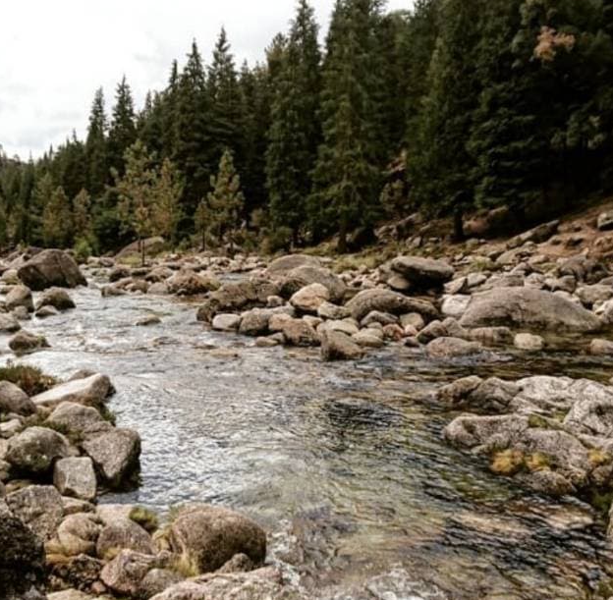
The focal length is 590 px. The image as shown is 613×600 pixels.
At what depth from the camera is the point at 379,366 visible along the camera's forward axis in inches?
557

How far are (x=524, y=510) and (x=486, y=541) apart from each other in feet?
3.10

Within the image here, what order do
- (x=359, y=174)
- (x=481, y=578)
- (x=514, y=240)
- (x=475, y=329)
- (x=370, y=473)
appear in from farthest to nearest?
(x=359, y=174) → (x=514, y=240) → (x=475, y=329) → (x=370, y=473) → (x=481, y=578)

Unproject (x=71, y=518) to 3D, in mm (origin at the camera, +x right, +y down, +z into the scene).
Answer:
(-2404, 2226, 5965)

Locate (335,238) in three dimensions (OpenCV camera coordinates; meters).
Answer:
(2.18, -4.74, 45.30)

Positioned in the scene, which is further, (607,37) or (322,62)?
(322,62)

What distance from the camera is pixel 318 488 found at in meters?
7.74

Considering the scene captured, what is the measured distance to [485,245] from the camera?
32.8 metres

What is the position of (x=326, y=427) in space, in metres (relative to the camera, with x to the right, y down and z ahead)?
(0.33, 2.15, 10.08)

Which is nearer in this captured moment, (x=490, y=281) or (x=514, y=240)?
(x=490, y=281)

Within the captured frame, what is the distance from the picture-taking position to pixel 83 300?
26.5 meters

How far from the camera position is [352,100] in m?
39.7

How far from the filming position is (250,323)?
18.4m

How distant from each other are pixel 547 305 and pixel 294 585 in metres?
14.5

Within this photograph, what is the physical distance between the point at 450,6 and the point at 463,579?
38.8 metres

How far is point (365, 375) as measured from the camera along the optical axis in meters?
13.4

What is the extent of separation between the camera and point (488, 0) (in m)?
35.7

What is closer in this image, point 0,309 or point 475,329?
point 475,329

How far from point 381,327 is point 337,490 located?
10.2 meters

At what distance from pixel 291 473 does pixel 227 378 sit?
208 inches

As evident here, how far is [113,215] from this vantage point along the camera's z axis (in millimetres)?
57940

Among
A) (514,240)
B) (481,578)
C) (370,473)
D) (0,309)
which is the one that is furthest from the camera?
(514,240)

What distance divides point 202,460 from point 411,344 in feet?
29.6
